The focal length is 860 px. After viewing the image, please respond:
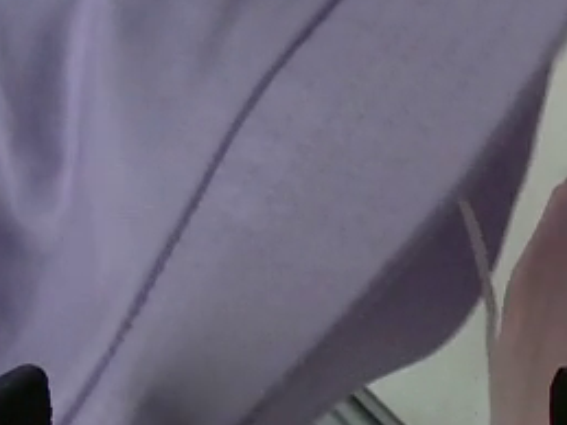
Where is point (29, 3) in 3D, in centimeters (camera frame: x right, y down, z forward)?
(-5.6, -4.6, 19.4)

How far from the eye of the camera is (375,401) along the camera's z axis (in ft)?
2.516

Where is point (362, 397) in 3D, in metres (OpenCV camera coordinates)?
(0.073, 0.171, 0.781)

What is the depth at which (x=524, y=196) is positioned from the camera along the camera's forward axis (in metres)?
0.693

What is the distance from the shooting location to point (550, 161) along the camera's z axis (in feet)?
2.230

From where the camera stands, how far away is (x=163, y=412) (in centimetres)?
15.4

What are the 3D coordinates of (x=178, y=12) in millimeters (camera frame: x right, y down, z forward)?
(-21, -40, 175)

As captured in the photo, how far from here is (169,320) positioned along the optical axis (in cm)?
15.7

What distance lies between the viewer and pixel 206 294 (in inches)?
6.09

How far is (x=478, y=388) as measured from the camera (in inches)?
25.64

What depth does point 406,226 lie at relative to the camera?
0.474 feet

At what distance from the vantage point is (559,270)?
253 millimetres
